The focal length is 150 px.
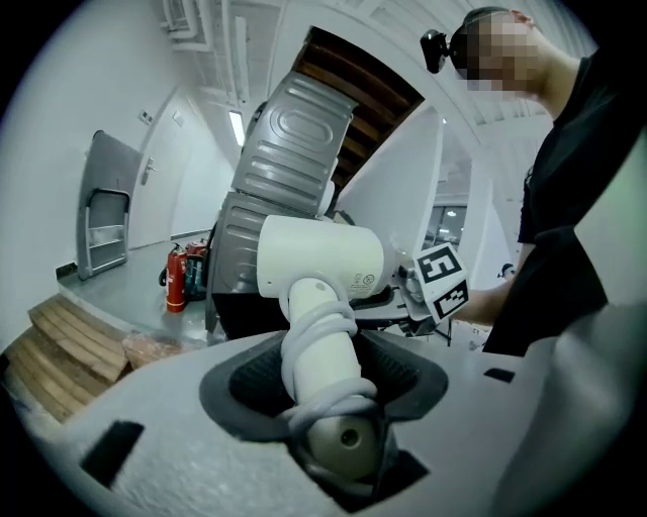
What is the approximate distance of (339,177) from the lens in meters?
2.205

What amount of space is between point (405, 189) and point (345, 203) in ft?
4.015

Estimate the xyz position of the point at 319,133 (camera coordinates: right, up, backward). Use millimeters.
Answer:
(-22, 699, -716)

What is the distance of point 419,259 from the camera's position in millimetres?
210

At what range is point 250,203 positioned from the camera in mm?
697

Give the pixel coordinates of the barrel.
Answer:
(320, 261)

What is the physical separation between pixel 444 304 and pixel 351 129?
206.9cm

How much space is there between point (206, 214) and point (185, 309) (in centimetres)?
311.9

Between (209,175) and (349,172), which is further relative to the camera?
(209,175)

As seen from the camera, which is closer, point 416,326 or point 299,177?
point 416,326

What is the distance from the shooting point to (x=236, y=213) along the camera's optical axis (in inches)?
26.89

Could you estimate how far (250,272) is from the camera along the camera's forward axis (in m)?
0.773

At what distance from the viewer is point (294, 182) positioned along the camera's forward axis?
2.446 ft

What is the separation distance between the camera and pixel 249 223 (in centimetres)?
72.1

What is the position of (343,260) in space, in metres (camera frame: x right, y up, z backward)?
(0.014, -0.001, -0.110)

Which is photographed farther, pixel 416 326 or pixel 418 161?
pixel 418 161

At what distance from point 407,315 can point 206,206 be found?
4.120 metres

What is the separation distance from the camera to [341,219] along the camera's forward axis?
112.3 cm
